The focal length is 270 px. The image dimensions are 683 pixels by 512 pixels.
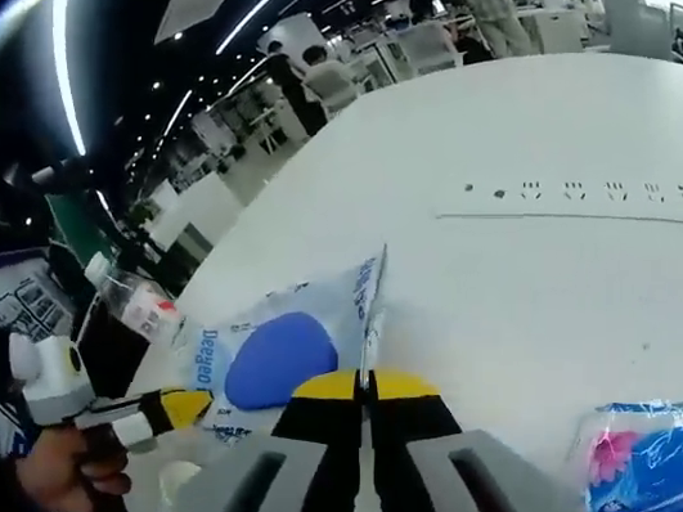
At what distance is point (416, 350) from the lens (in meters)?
0.173

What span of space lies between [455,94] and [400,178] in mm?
296

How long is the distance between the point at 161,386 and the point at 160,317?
0.187m

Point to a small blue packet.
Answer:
(652, 458)

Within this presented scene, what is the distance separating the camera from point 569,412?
89mm

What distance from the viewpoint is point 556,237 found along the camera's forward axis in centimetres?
15.9

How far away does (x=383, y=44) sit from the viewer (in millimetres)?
2521

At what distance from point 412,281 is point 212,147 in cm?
579.6

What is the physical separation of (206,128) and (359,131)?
550.4 centimetres

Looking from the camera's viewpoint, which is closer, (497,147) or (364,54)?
(497,147)

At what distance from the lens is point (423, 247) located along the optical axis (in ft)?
0.761

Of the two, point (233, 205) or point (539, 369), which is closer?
point (539, 369)

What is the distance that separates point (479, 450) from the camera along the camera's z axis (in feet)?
0.169

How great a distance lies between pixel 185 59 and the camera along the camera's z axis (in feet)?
10.822

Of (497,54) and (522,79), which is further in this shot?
(497,54)

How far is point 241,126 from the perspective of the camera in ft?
15.987

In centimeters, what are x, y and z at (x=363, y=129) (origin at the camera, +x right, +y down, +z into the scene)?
(4.4, -27.6, 54.6)

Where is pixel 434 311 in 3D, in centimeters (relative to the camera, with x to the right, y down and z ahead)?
(6.6, 4.1, 18.5)
